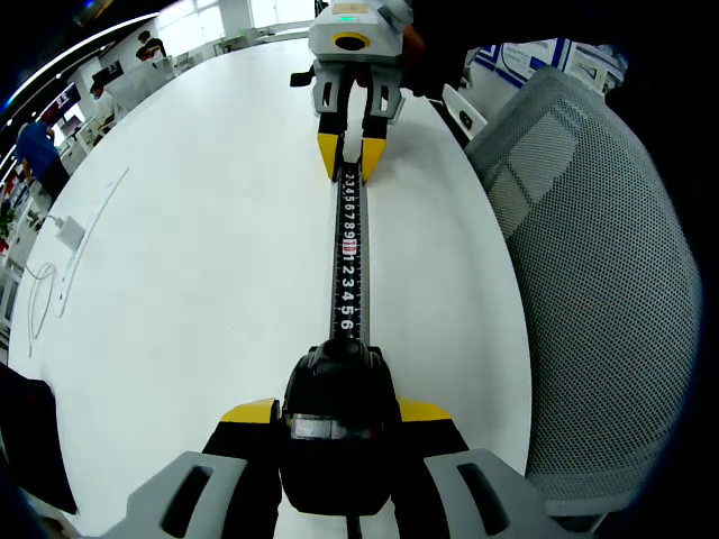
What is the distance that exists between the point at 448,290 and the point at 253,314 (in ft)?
0.50

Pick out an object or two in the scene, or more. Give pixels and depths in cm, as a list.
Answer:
- blade (349, 258): 18.4 cm
- white desk (203, 282): 18.1 cm

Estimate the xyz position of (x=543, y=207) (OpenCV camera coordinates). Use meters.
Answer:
(0.210, -0.083, 0.182)

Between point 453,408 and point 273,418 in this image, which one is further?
point 453,408

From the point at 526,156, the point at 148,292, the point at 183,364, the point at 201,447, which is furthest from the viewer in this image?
the point at 526,156

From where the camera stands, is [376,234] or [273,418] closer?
[273,418]

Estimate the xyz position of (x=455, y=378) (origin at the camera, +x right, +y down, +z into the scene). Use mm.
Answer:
(78, 68, 151)

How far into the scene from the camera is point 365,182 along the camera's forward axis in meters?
0.22

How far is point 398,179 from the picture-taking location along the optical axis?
9.00 inches

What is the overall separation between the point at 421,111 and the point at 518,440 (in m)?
0.46

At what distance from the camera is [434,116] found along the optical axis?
30.2 cm

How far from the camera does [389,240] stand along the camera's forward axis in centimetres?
19.6

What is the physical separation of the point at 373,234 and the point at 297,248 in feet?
0.21

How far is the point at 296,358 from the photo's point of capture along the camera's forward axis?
158 mm

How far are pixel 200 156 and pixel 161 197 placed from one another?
83 millimetres

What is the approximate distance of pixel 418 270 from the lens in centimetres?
18.5

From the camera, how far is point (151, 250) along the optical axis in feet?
0.65

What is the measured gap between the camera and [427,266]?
18.7cm
